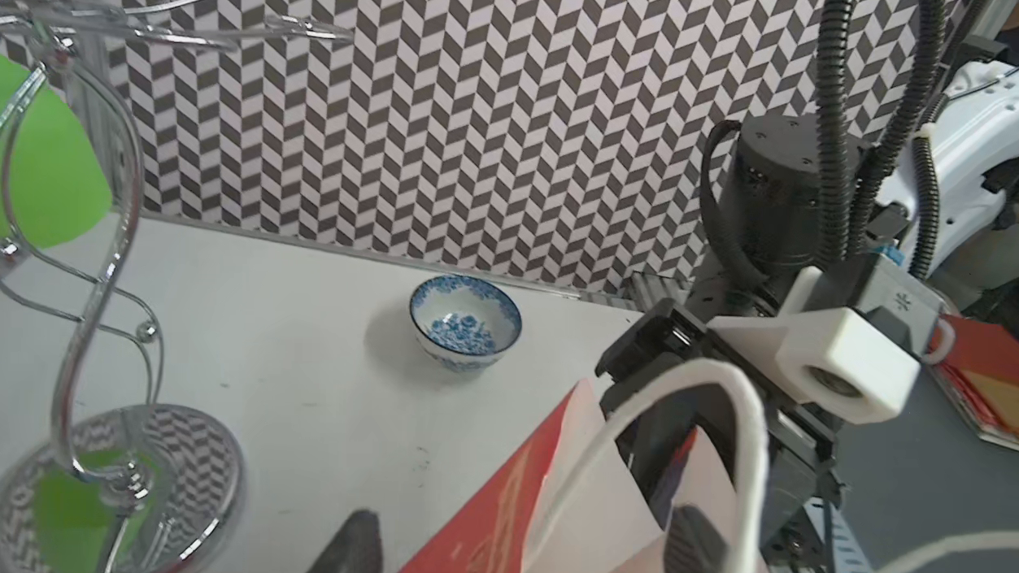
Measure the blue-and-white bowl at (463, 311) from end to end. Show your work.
Physical size ≈ 11.2 cm
Edges: (419, 285), (504, 353)
Size in pixels = √((504 - 419)² + (353 - 285)²) = 109 px
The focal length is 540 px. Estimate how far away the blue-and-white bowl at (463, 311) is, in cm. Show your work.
Depth = focal length × physical size / size in pixels = 540 × 11.2 / 109 = 55.5 cm
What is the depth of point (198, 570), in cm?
36.3
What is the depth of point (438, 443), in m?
0.490
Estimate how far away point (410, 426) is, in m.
0.497
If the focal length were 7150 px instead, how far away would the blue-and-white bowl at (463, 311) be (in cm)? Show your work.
Depth = focal length × physical size / size in pixels = 7150 × 11.2 / 109 = 734.7 cm
